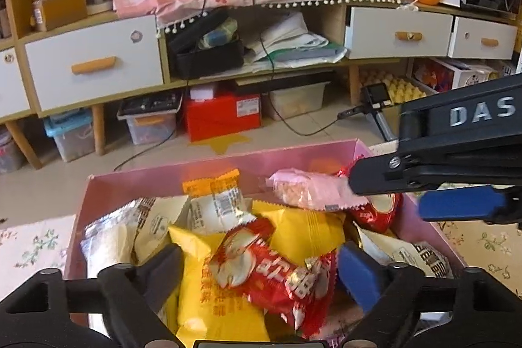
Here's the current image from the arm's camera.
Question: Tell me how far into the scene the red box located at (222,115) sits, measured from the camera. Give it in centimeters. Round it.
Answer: Roughly 99 cm.

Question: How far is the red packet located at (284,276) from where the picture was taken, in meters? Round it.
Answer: Maybe 0.15 m.

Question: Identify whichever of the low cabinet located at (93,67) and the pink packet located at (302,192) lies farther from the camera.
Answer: The more distant is the low cabinet.

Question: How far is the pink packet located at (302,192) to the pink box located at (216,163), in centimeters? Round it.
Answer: I get 9 cm.

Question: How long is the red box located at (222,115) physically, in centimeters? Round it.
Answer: 23 cm or so.

